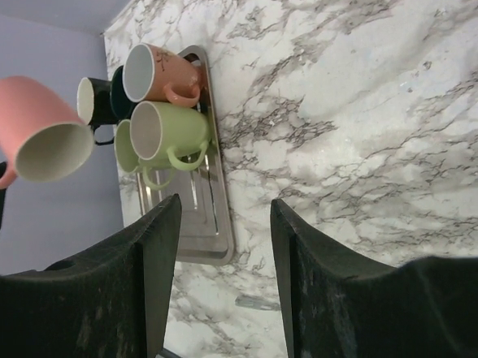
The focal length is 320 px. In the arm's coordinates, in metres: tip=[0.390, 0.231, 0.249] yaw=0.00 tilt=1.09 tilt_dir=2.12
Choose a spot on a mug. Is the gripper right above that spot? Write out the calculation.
Mug: at (45, 140)
Spot straight below the gripper: (400, 181)
Gap right in the image ~ -0.265 m
Gap up in the image ~ 0.047 m
Image right, in the arm's axes = (cos(yaw), sin(yaw)) = (cos(0.00), sin(0.00)) = (1.000, 0.000)
Image up, in the arm's axes = (-sin(yaw), cos(yaw)) = (0.000, 1.000)
Move = gap right * image right + gap up * image up = -0.265 * (1.000, 0.000) + 0.047 * (0.000, 1.000) = (-0.265, 0.047) m
Goal = tip + move = (0.390, 0.231) + (-0.265, 0.047) = (0.125, 0.278) m
Length of the move = sqrt((-0.265)**2 + 0.047**2) = 0.269 m
Lined up (within 0.02 m)? 0.269 >= 0.02, so no
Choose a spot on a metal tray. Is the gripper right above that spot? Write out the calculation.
Metal tray: at (206, 242)
Spot straight below the gripper: (400, 181)
Gap right in the image ~ -0.303 m
Gap up in the image ~ -0.111 m
Image right, in the arm's axes = (cos(yaw), sin(yaw)) = (cos(0.00), sin(0.00)) = (1.000, 0.000)
Image up, in the arm's axes = (-sin(yaw), cos(yaw)) = (0.000, 1.000)
Move = gap right * image right + gap up * image up = -0.303 * (1.000, 0.000) + (-0.111) * (0.000, 1.000) = (-0.303, -0.111) m
Goal = tip + move = (0.390, 0.231) + (-0.303, -0.111) = (0.087, 0.120) m
Length of the move = sqrt((-0.303)**2 + (-0.111)**2) = 0.323 m
Lined up (within 0.02 m)? 0.323 >= 0.02, so no
